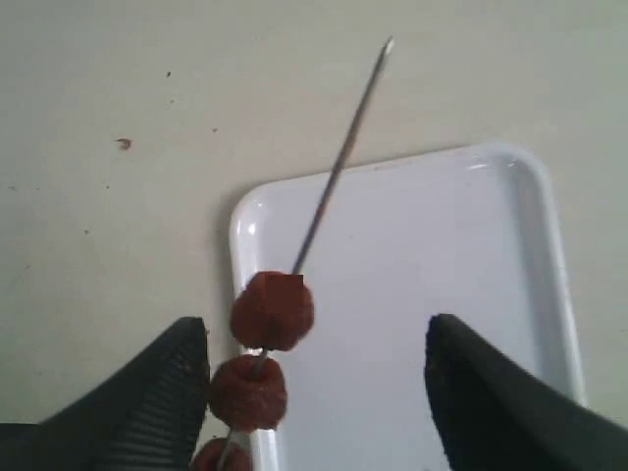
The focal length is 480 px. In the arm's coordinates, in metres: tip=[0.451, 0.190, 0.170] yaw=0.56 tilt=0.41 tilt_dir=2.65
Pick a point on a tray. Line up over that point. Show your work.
Tray: at (447, 231)
Going straight down, the gripper lands at: (372, 271)
Gap right in the picture: about 0.045 m
Gap up in the picture: about 0.026 m
Picture right, in the arm's axes = (cos(yaw), sin(yaw)) = (cos(0.56), sin(0.56)) = (0.847, 0.531)
Picture up, in the arm's axes = (-sin(yaw), cos(yaw)) = (-0.531, 0.847)
Move = gap right * picture right + gap up * picture up = 0.045 * (0.847, 0.531) + 0.026 * (-0.531, 0.847) = (0.024, 0.046) m
Goal = tip + move = (0.451, 0.190) + (0.024, 0.046) = (0.475, 0.236) m
Distance to move = sqrt(0.024^2 + 0.046^2) = 0.052 m
Lined up before moving (within 0.02 m)? 0.052 >= 0.02, so no
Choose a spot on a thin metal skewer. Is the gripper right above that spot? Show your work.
Thin metal skewer: at (351, 134)
Going straight down, the gripper lands at: (372, 271)
Gap right in the picture: about -0.015 m
Gap up in the picture: about 0.086 m
Picture right, in the arm's axes = (cos(yaw), sin(yaw)) = (cos(0.56), sin(0.56)) = (0.847, 0.531)
Picture up, in the arm's axes = (-sin(yaw), cos(yaw)) = (-0.531, 0.847)
Move = gap right * picture right + gap up * picture up = -0.015 * (0.847, 0.531) + 0.086 * (-0.531, 0.847) = (-0.058, 0.065) m
Goal = tip + move = (0.451, 0.190) + (-0.058, 0.065) = (0.393, 0.255) m
Distance to move = sqrt((-0.058)^2 + 0.065^2) = 0.087 m
Lined up (within 0.02 m)? 0.087 >= 0.02, so no
